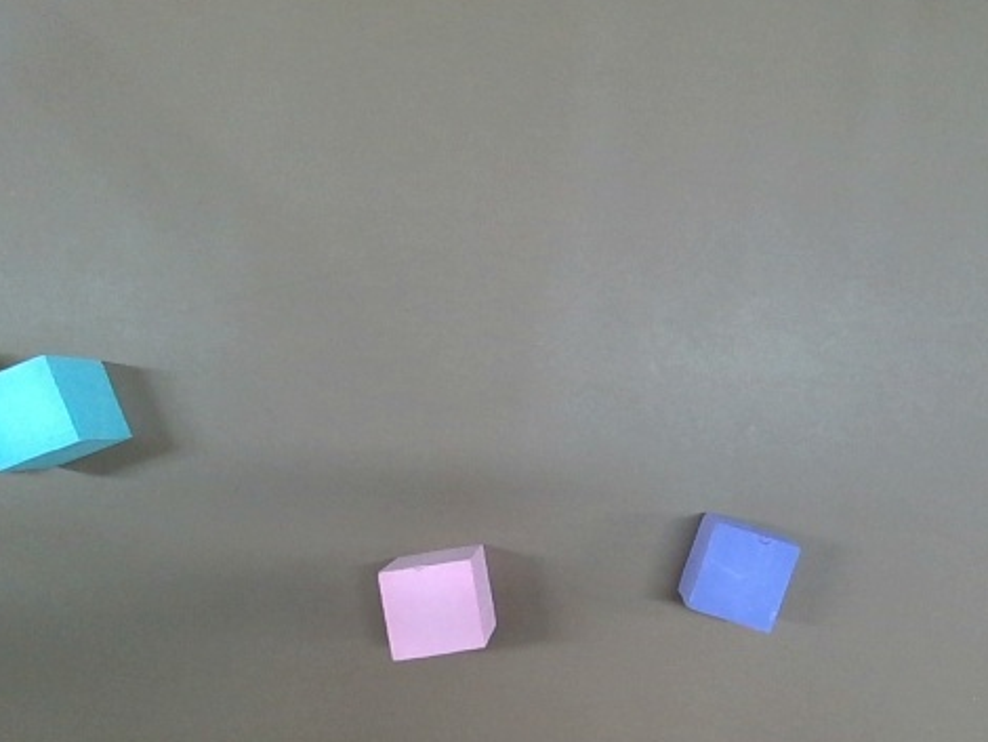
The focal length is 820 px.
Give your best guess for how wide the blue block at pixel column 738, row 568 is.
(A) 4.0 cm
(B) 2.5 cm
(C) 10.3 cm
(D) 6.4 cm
D
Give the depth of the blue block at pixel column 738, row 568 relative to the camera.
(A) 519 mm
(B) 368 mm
A
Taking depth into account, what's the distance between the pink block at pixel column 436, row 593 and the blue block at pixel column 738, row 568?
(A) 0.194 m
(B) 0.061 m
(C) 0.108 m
A
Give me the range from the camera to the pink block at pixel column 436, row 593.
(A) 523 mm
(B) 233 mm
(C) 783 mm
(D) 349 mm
A
